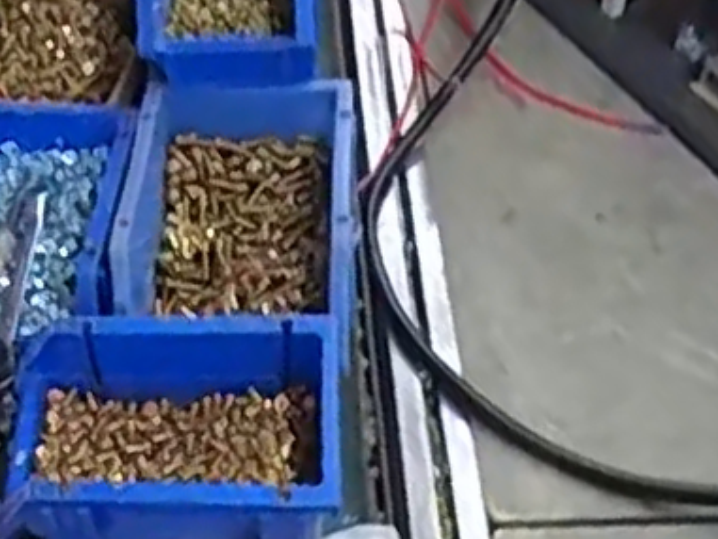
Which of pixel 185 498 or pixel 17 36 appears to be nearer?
pixel 185 498

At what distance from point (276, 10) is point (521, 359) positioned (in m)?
0.257

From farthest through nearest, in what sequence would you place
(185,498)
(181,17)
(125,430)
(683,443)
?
(181,17), (683,443), (125,430), (185,498)

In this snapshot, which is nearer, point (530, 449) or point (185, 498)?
point (185, 498)

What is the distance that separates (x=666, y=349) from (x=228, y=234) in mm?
257

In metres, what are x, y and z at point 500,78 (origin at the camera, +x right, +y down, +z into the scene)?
(0.096, -0.132, 0.818)

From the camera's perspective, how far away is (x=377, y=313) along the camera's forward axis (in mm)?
662

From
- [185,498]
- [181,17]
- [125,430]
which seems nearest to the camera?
[185,498]

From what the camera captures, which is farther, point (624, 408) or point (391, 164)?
point (391, 164)

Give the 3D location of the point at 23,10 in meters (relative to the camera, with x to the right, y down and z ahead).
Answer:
(-0.228, -0.177, 0.767)

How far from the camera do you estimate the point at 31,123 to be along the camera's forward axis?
67.1cm

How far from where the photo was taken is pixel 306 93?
26.36 inches

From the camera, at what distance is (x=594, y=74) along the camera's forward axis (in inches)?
32.02

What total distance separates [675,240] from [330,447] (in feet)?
1.057

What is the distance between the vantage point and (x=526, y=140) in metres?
0.786

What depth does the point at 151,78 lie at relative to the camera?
0.674 metres

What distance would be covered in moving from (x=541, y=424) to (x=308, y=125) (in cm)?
21.8

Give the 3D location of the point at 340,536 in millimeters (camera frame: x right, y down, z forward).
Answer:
(-9, 128, 542)

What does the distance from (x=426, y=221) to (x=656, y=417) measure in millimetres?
204

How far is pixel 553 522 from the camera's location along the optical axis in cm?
58.9

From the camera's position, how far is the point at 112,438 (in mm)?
554

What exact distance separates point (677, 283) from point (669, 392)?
9.0cm

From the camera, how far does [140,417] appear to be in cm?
56.4
